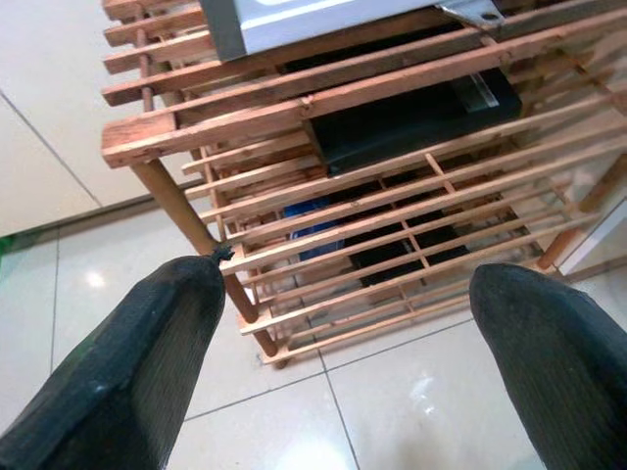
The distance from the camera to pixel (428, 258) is 78.5 cm.
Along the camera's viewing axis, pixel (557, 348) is 6.9 cm out.
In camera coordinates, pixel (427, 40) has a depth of 31.7 cm.
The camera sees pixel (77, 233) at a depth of 110.4 cm.
